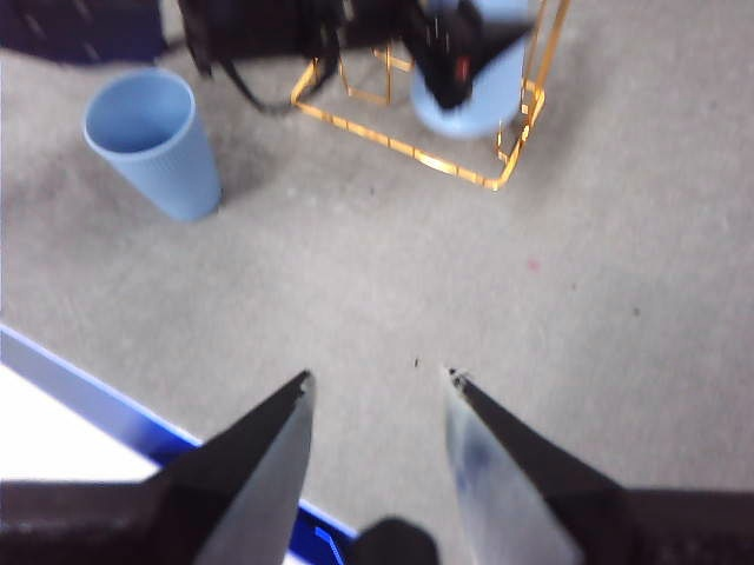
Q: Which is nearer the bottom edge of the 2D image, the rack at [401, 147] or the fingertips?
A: the fingertips
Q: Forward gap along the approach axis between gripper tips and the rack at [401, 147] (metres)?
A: about 0.404m
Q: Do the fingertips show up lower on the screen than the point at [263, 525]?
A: no
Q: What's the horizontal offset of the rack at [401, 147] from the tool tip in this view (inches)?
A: 0.6in right
